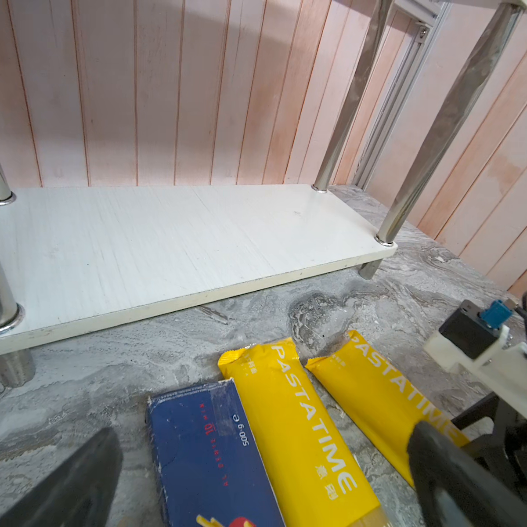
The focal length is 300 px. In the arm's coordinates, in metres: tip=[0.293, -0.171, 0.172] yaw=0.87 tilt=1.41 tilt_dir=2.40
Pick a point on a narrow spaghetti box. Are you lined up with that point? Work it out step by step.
Narrow spaghetti box: at (215, 487)
Spot straight below the gripper: below the image
Gap right in the image ≈ -0.002 m
Gap up in the image ≈ 0.030 m
Image right, in the arm's axes = (cos(yaw), sin(yaw)) = (cos(0.87), sin(0.87)) = (0.645, 0.764)
Image up, in the arm's axes = (-sin(yaw), cos(yaw)) = (-0.764, 0.645)
Move = gap right × image right + gap up × image up = -0.002 × (0.645, 0.764) + 0.030 × (-0.764, 0.645) = (-0.024, 0.018) m
Target = tip + move = (0.293, -0.171) + (-0.024, 0.018) = (0.269, -0.153) m
Length of the move = √((-0.024)² + 0.018²) = 0.030 m
Lined up (within 0.02 m)? 0.030 ≥ 0.02, so no
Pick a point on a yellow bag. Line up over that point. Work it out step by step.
Yellow bag: at (384, 405)
Spot straight below the gripper: below the image
Gap right in the image ≈ 0.148 m
Gap up in the image ≈ 0.107 m
Image right, in the arm's axes = (cos(yaw), sin(yaw)) = (cos(0.87), sin(0.87)) = (0.645, 0.764)
Image up, in the arm's axes = (-sin(yaw), cos(yaw)) = (-0.764, 0.645)
Move = gap right × image right + gap up × image up = 0.148 × (0.645, 0.764) + 0.107 × (-0.764, 0.645) = (0.014, 0.182) m
Target = tip + move = (0.293, -0.171) + (0.014, 0.182) = (0.307, 0.011) m
Length of the move = √(0.014² + 0.182²) = 0.183 m
Lined up already (within 0.02 m)? 0.183 ≥ 0.02, so no
